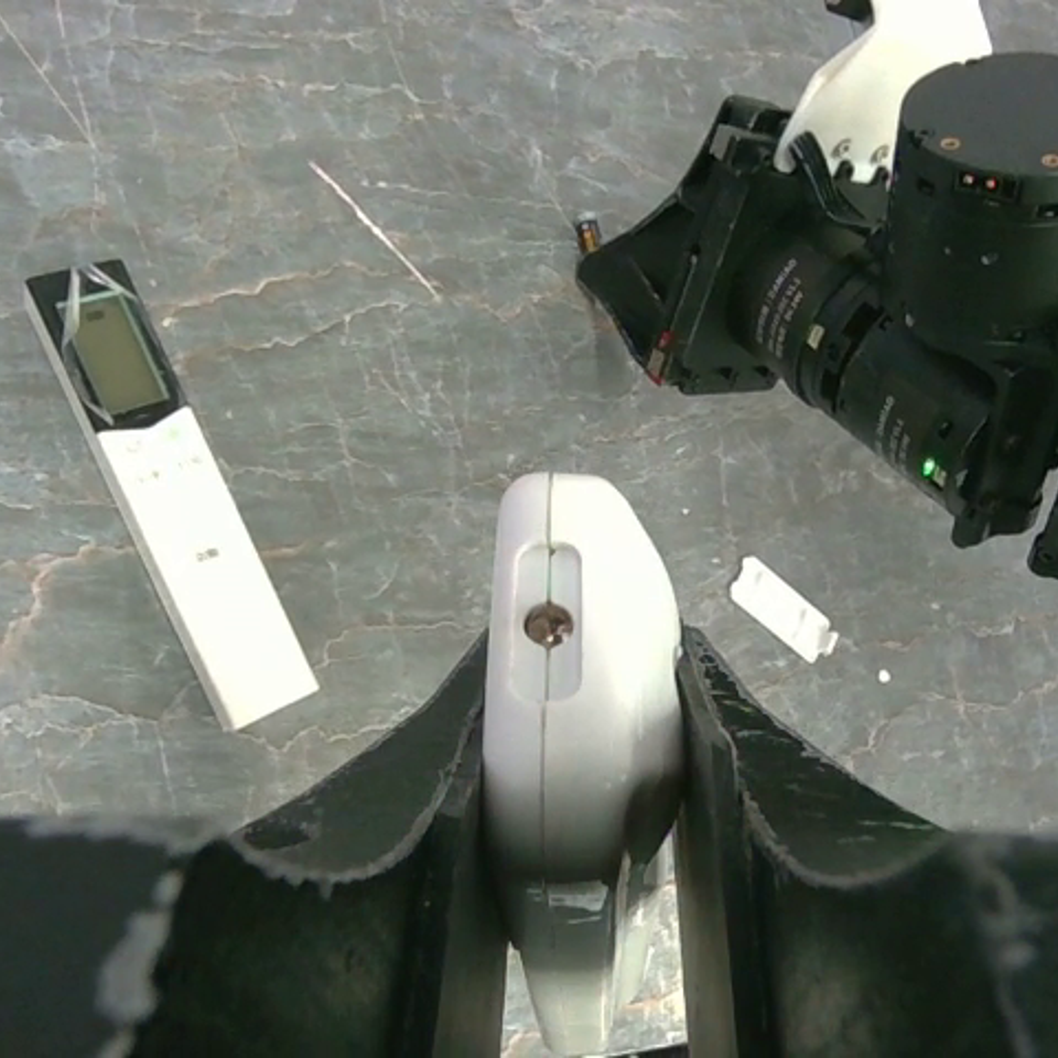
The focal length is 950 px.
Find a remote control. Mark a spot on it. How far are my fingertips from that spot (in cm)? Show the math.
Where the fingertips would meet: pixel (595, 655), depth ≈ 14.9 cm
Remote control: pixel (173, 503), depth ≈ 29.1 cm
Ahead = object depth − fingertip depth = 29.1 − 14.9 = 14.2 cm
Right of the fingertips ≈ -13.2 cm
Down from the fingertips ≈ -2.8 cm
Straight-line distance = √(ahead² + right² + down²) = √(14.2² + (-13.2)² + (-2.8)²) = 19.6 cm
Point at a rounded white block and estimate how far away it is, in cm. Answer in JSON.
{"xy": [583, 574], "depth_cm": 10.2}
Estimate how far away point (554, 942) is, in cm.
10.9
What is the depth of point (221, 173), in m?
0.343
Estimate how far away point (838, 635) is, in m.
0.456
